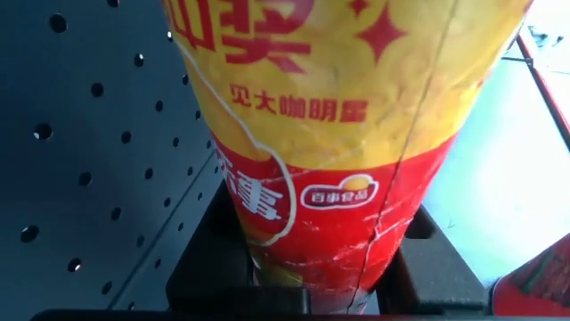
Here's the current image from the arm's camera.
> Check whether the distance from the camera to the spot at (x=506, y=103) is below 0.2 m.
no
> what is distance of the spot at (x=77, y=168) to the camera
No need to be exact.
0.11 m
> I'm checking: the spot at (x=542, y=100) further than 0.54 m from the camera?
no
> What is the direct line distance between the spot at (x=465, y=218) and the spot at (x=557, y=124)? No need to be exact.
0.19 m
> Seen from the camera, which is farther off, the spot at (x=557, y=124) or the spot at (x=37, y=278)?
the spot at (x=557, y=124)
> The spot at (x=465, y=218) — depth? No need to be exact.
0.23 m
